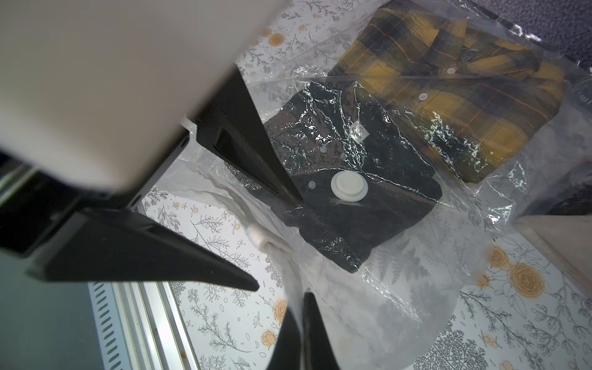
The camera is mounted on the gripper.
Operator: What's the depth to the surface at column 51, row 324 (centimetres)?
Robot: about 34.7 centimetres
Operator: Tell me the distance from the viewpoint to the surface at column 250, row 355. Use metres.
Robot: about 0.295 metres
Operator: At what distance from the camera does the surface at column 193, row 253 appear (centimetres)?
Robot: about 8.4 centimetres
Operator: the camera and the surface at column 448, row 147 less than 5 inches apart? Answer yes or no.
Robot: no
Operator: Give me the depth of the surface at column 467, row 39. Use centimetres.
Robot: about 36.3 centimetres
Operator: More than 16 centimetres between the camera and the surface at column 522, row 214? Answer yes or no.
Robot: yes
